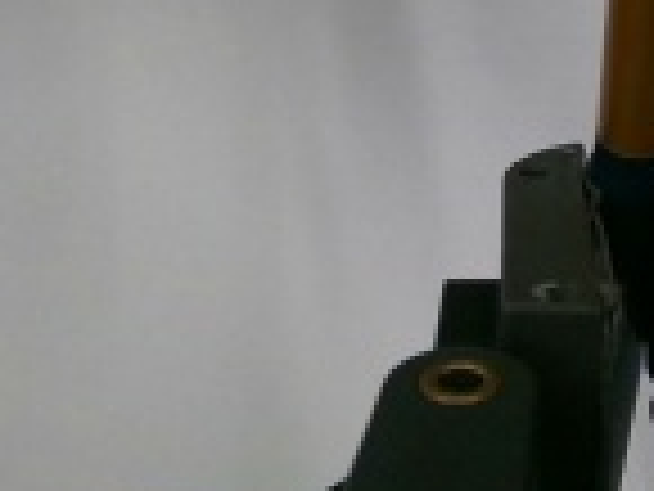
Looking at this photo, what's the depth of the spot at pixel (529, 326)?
7.7 cm
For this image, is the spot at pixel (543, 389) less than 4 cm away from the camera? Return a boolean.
false
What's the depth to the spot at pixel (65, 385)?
29.2 cm
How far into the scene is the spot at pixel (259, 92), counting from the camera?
31.2 cm
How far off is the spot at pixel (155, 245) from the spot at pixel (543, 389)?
23.3 cm
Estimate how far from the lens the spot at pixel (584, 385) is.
7.7 cm
